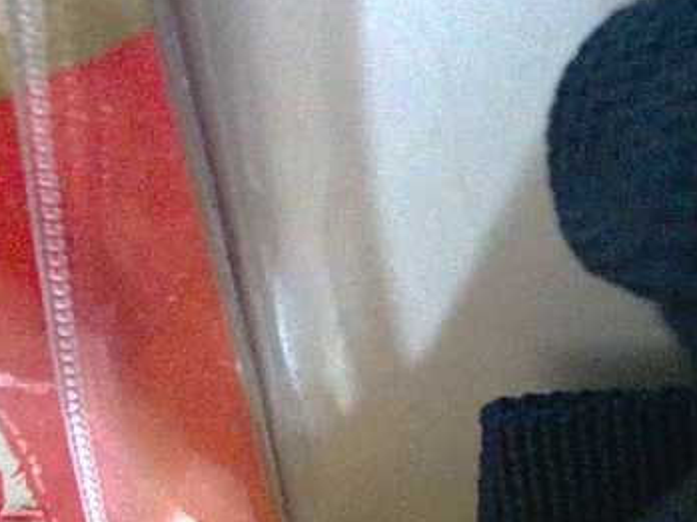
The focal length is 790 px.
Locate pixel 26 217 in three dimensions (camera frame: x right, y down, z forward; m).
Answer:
(-0.033, -0.004, 0.079)

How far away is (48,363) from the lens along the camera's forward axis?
8.8 cm

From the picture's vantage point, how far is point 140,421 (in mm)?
90

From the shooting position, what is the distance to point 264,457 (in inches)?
3.48

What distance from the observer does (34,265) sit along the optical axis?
0.082 metres

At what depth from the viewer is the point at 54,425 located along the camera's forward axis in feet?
0.306

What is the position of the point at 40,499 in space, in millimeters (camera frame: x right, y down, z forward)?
(-40, 31, 100)

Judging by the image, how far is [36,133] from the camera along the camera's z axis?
0.244 feet

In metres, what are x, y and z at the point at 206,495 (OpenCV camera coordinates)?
(-0.017, 0.028, 0.093)

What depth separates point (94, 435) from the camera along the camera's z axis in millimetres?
92

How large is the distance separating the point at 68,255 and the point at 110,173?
0.037 ft

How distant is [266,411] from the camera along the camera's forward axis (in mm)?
86

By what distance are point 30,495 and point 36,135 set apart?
51mm

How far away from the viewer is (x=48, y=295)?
8.3 cm
